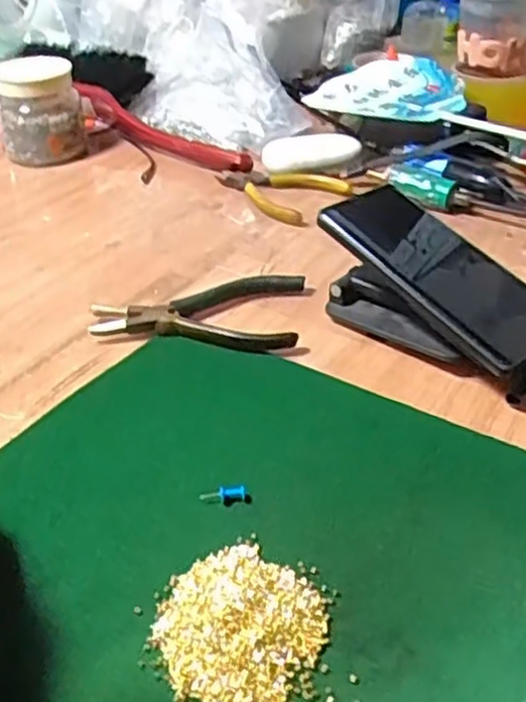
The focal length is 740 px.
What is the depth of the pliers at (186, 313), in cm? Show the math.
Edges: (89, 333), (297, 333)
Actual size parallel to the image plane: about 14.3 cm
Apparent size = 297 - 89 = 208 px
Distance from the camera = focal length * actual size / apparent size = 740 * 14.3 / 208 = 50.9 cm
